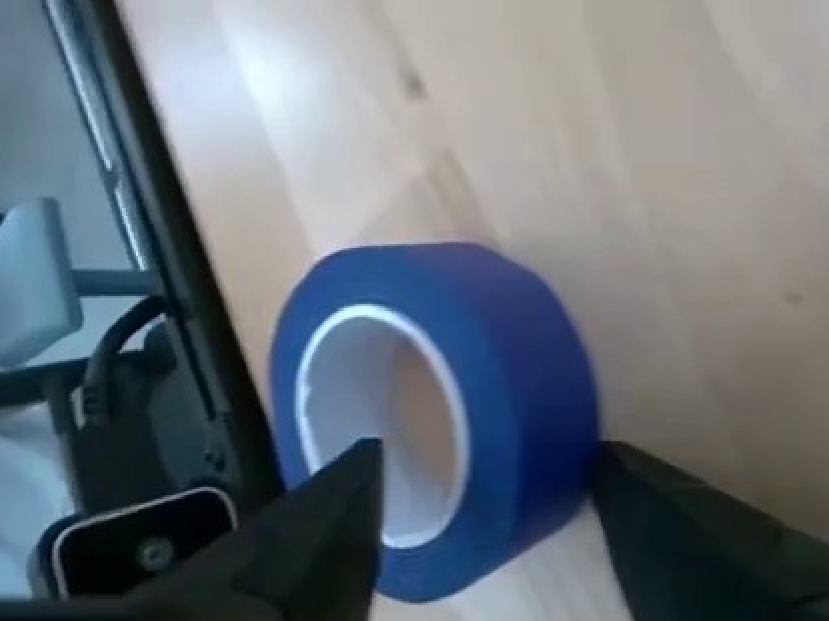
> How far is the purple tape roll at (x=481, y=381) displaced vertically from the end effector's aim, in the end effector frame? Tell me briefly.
1.8 cm up in the wrist view.
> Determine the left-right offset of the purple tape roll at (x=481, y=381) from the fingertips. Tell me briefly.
Maybe 0.4 cm to the left.
